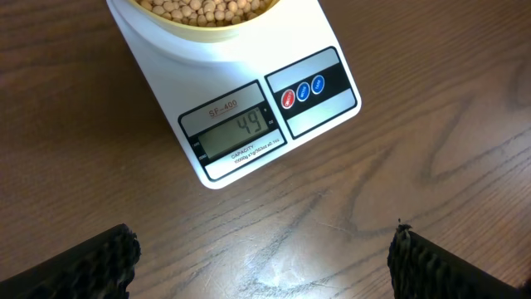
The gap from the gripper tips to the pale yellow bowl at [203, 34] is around 131mm.
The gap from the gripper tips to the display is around 121mm.
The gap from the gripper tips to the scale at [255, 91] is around 137mm.
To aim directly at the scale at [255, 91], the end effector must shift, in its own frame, up.
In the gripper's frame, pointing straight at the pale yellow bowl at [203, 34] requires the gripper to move up.
